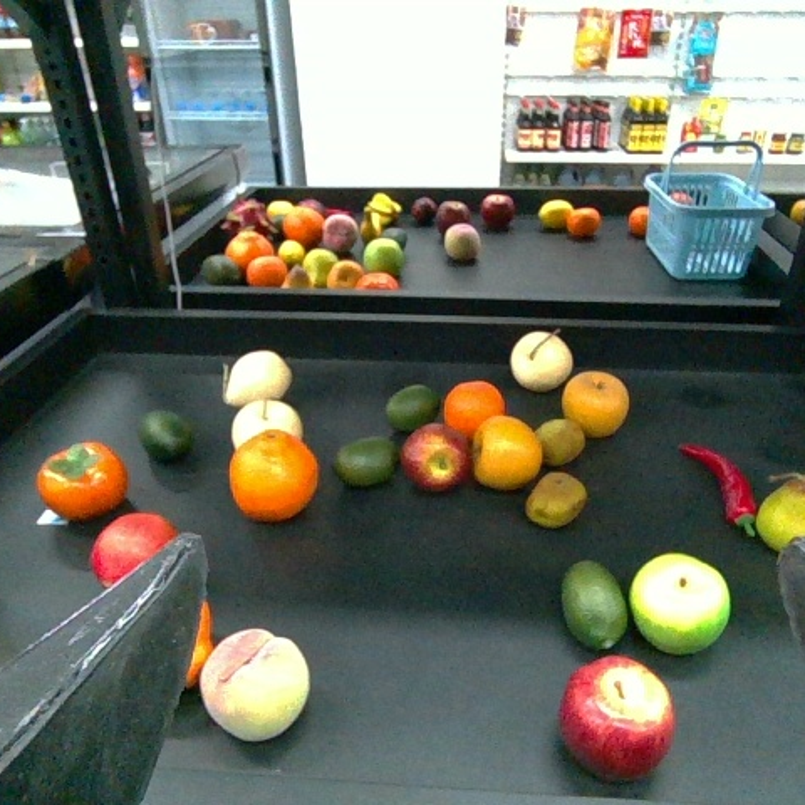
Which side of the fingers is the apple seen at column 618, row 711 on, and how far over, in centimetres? right: 12.2cm
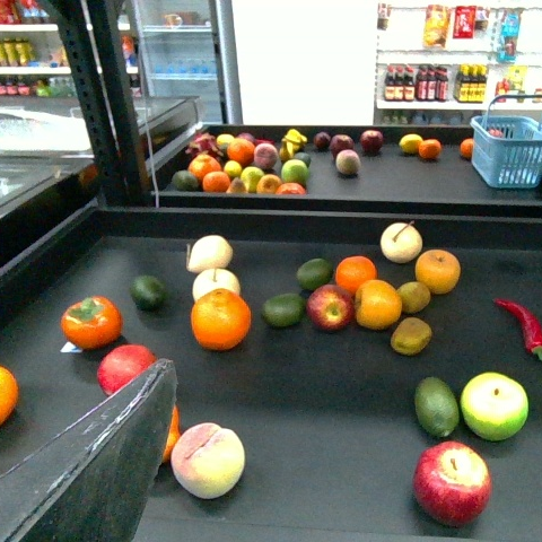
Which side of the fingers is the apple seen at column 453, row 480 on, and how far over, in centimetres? right: 12.2cm
